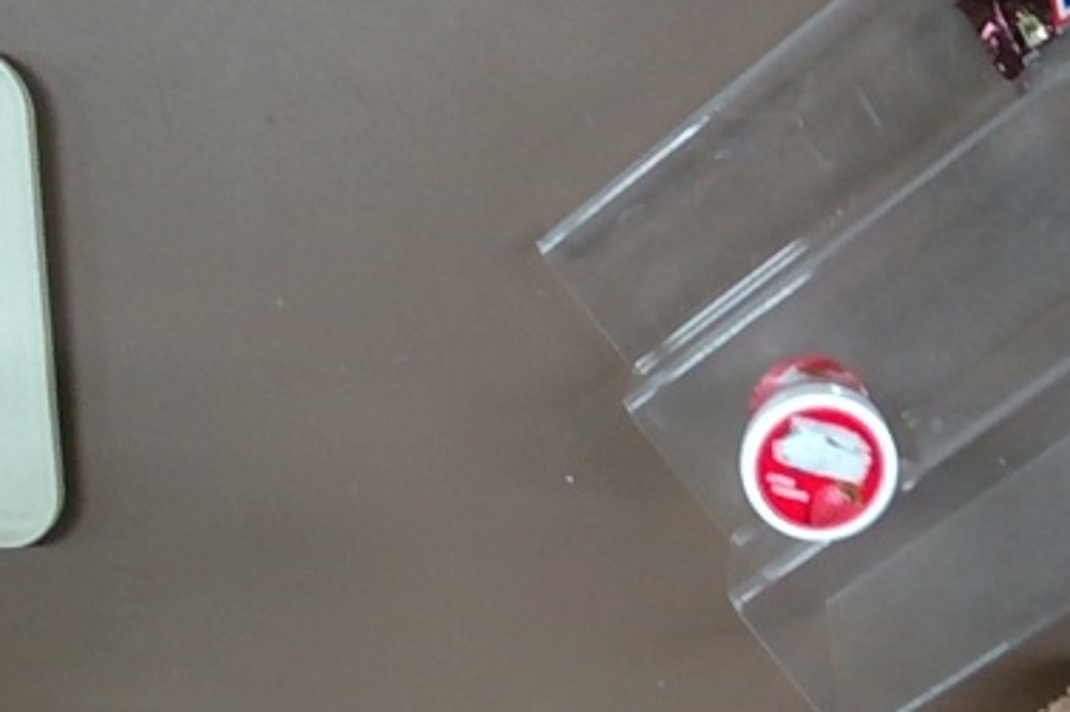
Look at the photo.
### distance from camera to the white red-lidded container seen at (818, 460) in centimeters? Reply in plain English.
38.2 centimetres, roughly.

